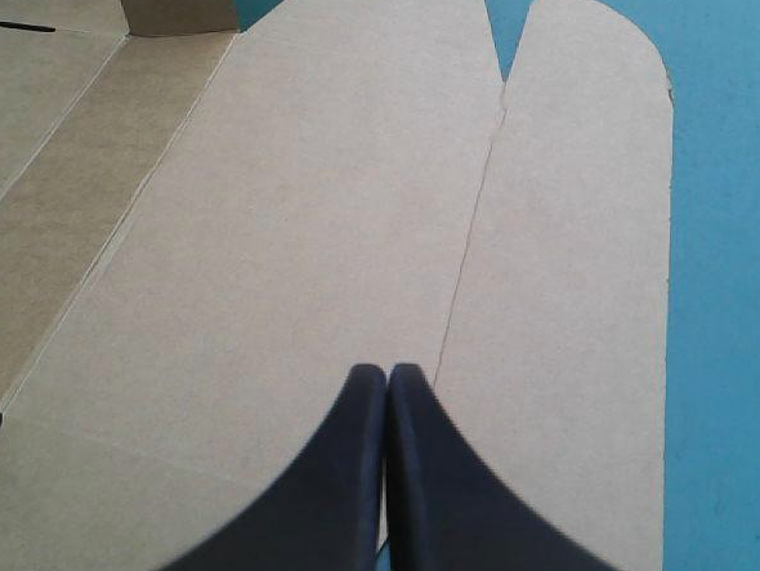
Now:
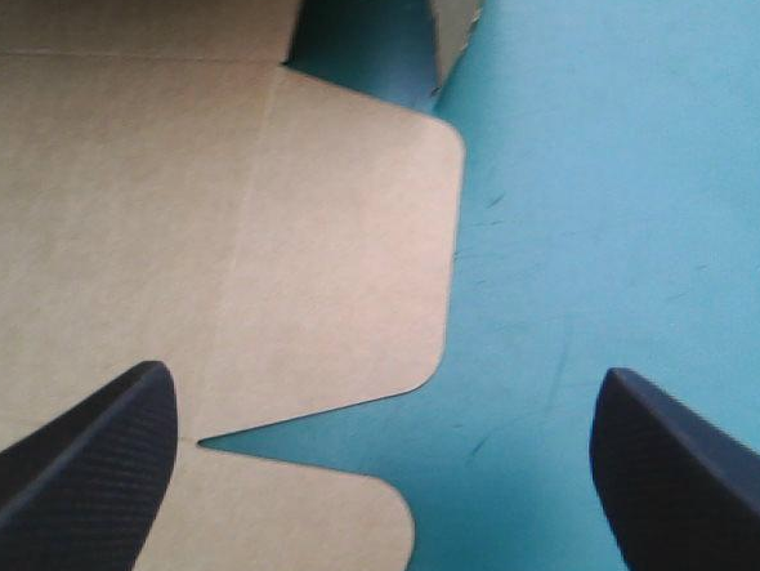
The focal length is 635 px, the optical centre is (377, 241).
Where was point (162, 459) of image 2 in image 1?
on the gripper
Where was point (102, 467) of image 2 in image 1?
on the gripper
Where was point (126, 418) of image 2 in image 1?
on the gripper
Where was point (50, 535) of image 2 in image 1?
on the gripper
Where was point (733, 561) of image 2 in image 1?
on the gripper
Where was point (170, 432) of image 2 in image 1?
on the gripper
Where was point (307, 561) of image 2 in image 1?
out of view
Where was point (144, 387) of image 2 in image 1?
on the gripper
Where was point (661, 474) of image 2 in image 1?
on the gripper
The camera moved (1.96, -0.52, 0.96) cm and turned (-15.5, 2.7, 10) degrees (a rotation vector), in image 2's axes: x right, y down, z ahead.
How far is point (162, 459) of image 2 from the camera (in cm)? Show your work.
Match in image 1: it moves with the camera, so can't triangulate
Estimated depth ~ 11.5 cm
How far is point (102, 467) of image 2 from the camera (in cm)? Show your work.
Match in image 1: it moves with the camera, so can't triangulate
Estimated depth ~ 9.3 cm
